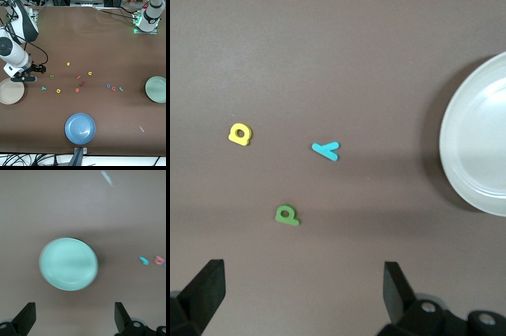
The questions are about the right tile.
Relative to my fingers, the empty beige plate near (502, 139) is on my right.
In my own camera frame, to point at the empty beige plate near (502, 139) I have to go up.
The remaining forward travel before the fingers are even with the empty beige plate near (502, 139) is 17.4 centimeters.
